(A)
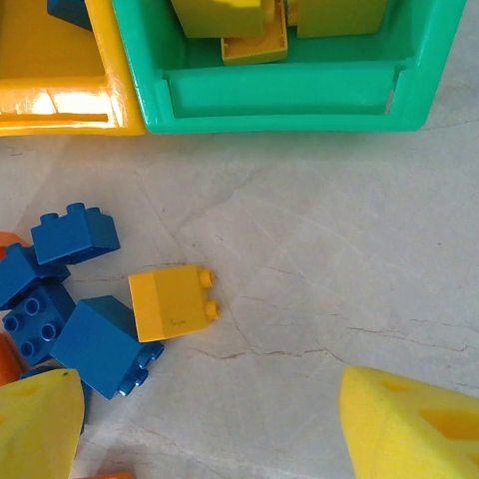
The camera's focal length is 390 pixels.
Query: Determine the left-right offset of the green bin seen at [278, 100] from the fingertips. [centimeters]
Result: Right by 2.9 centimeters
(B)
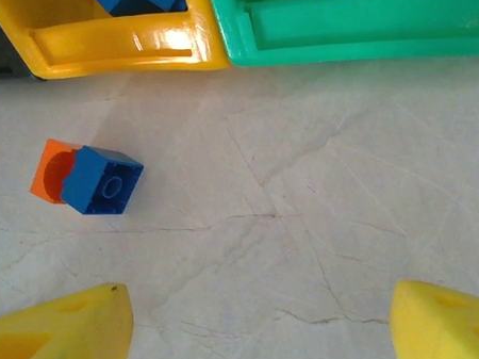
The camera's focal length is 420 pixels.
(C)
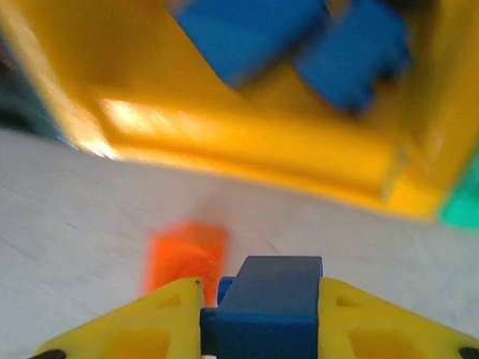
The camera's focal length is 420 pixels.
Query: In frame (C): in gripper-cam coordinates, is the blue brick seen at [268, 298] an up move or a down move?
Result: Up
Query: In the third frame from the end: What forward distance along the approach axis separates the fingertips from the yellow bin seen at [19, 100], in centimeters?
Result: 13.0 centimeters
